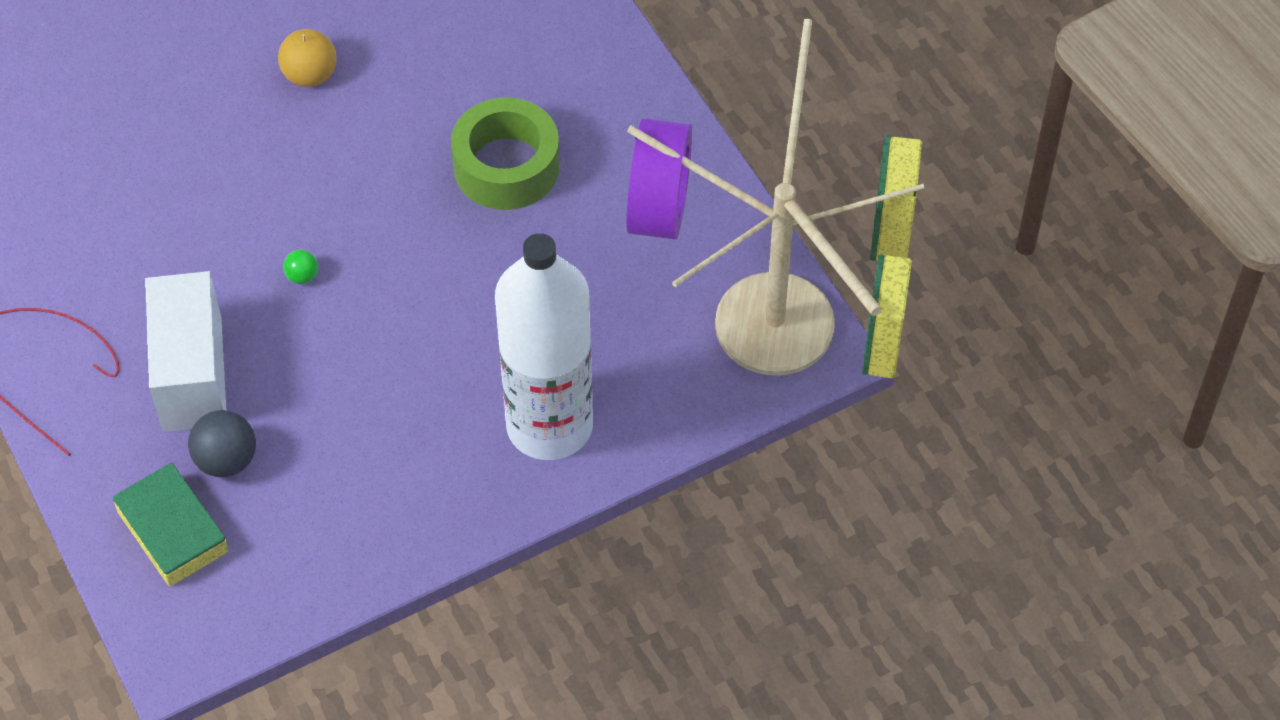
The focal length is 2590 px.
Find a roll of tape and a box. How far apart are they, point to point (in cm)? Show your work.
Roll of tape: pixel (499, 126), depth: about 279.1 cm
Box: pixel (184, 349), depth: about 256.3 cm
Offset across the image: about 38.4 cm
Depth offset = 279.1 - 256.3 = 22.8 cm
Distance = sqrt(offset across the image^2 + depth offset^2) = sqrt(38.4^2 + 22.8^2) = 44.7 cm
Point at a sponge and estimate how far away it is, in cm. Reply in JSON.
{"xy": [888, 316], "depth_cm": 239.2}
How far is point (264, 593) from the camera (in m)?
2.52
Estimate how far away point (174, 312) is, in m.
2.59
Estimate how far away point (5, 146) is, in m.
2.81
